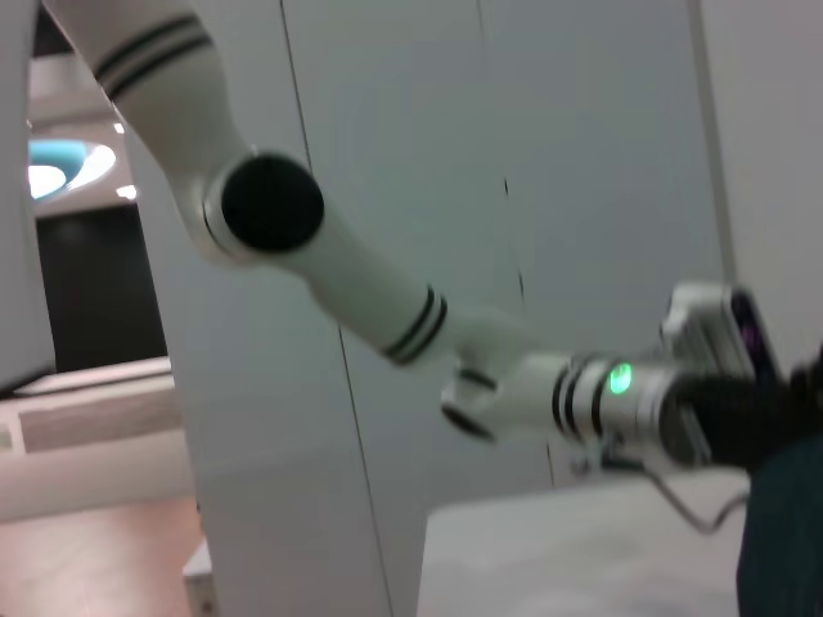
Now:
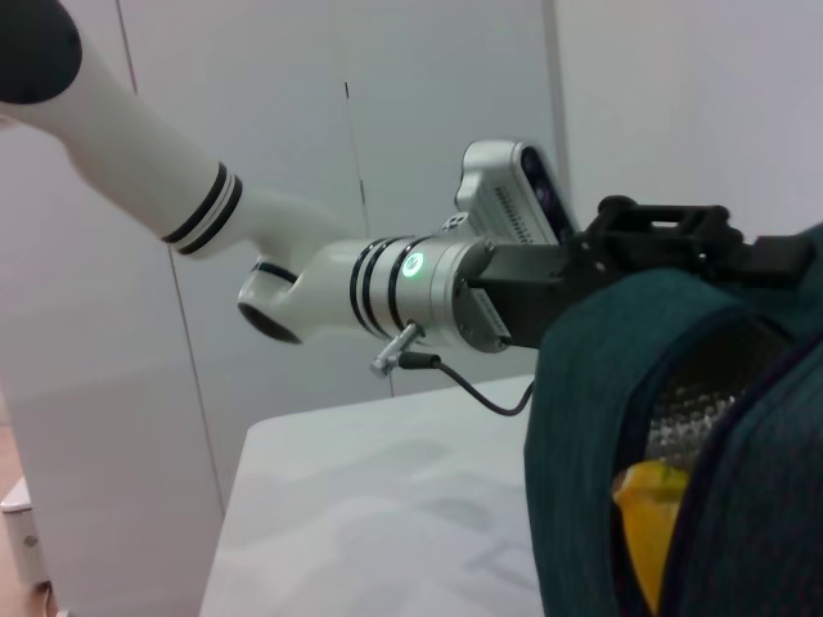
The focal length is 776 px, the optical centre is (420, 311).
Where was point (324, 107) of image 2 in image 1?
[487, 199]
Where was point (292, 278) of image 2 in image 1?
[491, 384]
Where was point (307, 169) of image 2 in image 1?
[470, 257]
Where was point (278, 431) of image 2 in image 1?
[463, 518]
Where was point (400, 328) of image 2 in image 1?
[599, 436]
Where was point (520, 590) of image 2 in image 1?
out of view
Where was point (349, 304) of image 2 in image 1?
[550, 412]
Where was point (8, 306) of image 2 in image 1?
[201, 387]
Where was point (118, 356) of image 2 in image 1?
[295, 434]
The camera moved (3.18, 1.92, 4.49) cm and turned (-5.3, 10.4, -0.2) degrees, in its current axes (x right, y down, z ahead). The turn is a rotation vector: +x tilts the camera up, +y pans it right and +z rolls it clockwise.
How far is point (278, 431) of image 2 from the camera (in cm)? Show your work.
Same point in image 1: (463, 518)
Lens distortion: small
Without the rotation = (463, 518) rotated by (5.3, -10.4, 0.2) degrees = (321, 444)
Disparity in x = 321 − 278 = 43 px
Pixels from centre = 321 − 420 = -99 px
Depth = (focal length × move right − pixels from centre × move ahead) ÷ disparity = (776 × 3.18 − (-99) × 4.49) ÷ 43 = (2467.68 − (-444.51)) ÷ 43 = 2912.19 ÷ 43 = 67.7 cm
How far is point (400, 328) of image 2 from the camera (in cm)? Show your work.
Same point in image 1: (599, 436)
Lens distortion: small
Without the rotation = (599, 436) rotated by (5.3, -10.4, 0.2) degrees = (454, 361)
Disparity in x = 454 − 400 = 54 px
Pixels from centre = 454 − 420 = 34 px
Depth = (focal length × move right − pixels from centre × move ahead) ÷ disparity = (776 × 3.18 − 34 × 4.49) ÷ 54 = (2467.68 − 152.66) ÷ 54 = 2315.02 ÷ 54 = 42.9 cm
